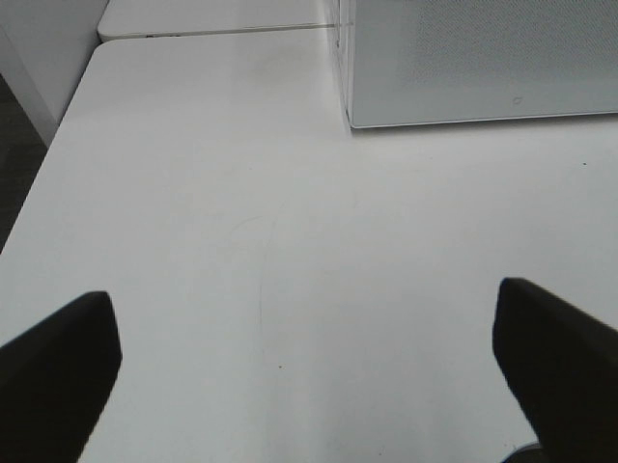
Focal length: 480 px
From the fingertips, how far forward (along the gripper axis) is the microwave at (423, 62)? 0.382 m
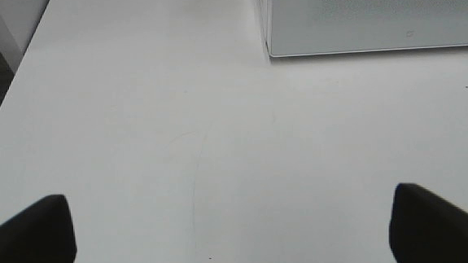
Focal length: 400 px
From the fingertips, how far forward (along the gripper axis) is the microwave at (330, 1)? 0.382 m
